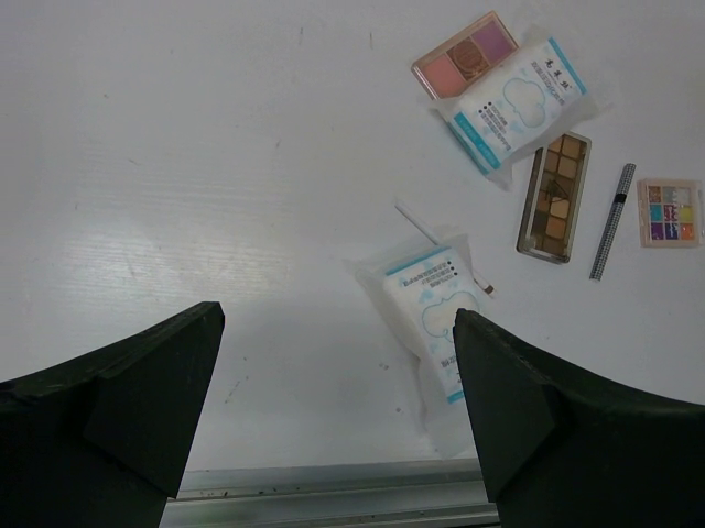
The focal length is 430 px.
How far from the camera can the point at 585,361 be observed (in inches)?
16.44

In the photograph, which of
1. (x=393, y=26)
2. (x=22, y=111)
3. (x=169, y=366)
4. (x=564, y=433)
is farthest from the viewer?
(x=393, y=26)

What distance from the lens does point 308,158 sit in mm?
374

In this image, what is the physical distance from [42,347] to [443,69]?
16.08 inches

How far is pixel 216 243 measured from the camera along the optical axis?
1.157 feet

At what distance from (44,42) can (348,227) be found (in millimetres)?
280

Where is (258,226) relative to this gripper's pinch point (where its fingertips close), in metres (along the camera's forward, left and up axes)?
(0.212, 0.072, 0.052)

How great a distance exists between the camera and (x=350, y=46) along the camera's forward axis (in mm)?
389

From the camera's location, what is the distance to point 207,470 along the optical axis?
0.34 metres

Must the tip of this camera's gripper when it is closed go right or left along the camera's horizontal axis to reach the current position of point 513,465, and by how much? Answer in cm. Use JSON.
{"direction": "right", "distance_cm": 4.2}

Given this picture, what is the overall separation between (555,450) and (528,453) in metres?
0.01

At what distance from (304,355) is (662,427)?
0.32 meters

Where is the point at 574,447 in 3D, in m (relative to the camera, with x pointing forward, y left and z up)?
(0.071, -0.037, -0.030)

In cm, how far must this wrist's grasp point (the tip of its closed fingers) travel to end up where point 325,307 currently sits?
22.0

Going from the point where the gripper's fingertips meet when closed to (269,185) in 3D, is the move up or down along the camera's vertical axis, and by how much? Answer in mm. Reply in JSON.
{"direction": "up", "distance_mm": 87}

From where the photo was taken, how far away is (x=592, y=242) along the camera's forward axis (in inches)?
16.86

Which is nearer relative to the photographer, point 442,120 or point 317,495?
point 317,495

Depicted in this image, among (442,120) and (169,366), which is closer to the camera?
(169,366)

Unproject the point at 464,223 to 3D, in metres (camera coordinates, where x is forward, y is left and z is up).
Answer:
(0.400, -0.103, 0.041)

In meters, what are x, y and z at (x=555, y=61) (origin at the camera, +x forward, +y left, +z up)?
(0.393, -0.186, 0.190)

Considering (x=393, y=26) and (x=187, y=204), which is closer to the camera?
(x=187, y=204)

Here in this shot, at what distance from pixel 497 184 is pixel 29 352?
1.361 feet

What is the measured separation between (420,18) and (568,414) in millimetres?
424

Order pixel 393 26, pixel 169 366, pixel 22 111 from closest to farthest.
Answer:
pixel 169 366, pixel 22 111, pixel 393 26

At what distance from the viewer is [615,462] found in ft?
0.20

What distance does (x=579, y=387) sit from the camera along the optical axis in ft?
0.26

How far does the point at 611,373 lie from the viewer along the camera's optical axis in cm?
42.3
